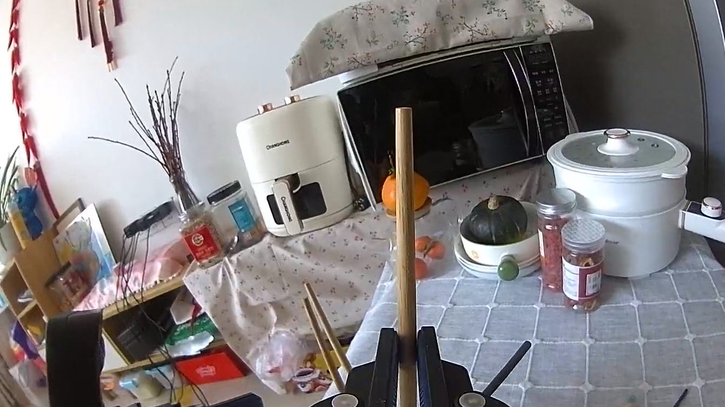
**the squash located at (498, 219), width
[m] Return JSON.**
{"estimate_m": 0.107}

**How far is it from the white pot located at (627, 178) over to the squash located at (498, 219), in m? Return JSON.**
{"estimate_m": 0.217}

**Which is closest to the camera between the white pot located at (627, 178) and the squash located at (498, 219)? Return JSON.**
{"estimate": "white pot"}

